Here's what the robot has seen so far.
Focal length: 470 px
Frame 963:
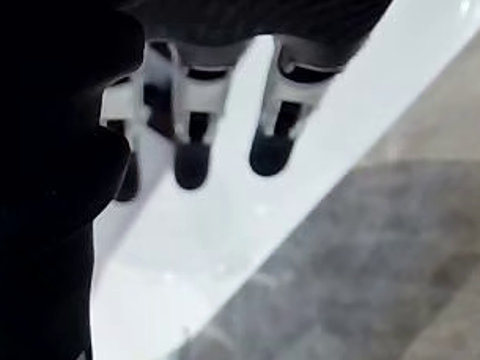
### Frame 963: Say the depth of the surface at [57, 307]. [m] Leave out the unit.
0.060

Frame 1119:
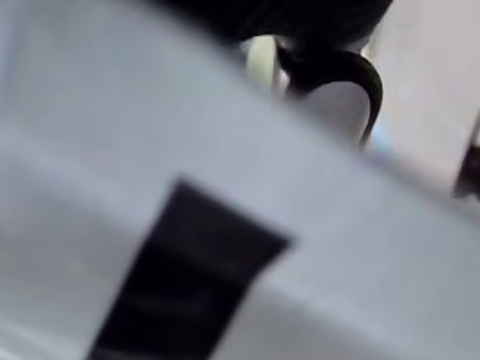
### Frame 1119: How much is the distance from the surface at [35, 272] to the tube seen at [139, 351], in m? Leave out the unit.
0.016

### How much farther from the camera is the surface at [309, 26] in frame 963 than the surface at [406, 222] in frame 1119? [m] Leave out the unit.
0.038

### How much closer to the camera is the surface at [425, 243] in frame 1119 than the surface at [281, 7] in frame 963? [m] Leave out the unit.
0.030

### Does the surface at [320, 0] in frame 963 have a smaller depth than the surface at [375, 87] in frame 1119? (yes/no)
Yes

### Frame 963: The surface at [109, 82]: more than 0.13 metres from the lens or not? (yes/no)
No

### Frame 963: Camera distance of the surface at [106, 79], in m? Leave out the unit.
0.058

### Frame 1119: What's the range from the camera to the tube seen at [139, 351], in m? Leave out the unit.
0.054

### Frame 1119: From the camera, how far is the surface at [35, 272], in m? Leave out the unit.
0.050

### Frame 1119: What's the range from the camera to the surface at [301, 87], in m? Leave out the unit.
0.097

